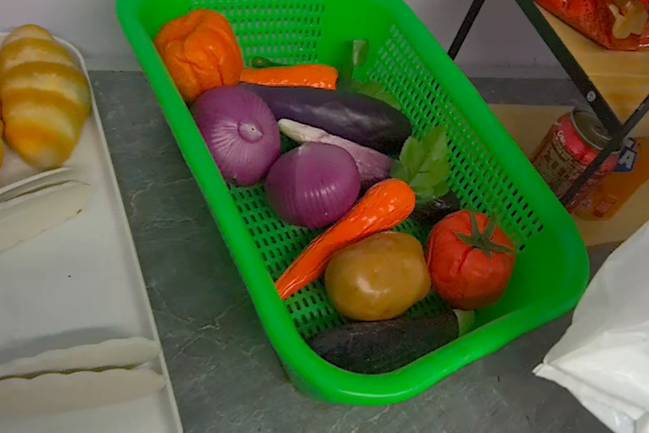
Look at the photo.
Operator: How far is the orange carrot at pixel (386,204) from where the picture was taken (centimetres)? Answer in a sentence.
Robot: The range from the camera to the orange carrot at pixel (386,204) is 44.5 cm.
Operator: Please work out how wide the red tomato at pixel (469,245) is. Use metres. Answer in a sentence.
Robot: A grasp on the red tomato at pixel (469,245) requires a jaw opening of about 0.069 m.
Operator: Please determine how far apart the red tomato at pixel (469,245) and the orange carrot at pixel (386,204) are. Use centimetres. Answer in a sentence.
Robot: The distance from the red tomato at pixel (469,245) to the orange carrot at pixel (386,204) is 7.2 cm.
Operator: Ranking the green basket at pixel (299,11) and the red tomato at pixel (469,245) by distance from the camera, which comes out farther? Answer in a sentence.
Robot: Between the red tomato at pixel (469,245) and the green basket at pixel (299,11), the one that lies farther from the camera is the green basket.
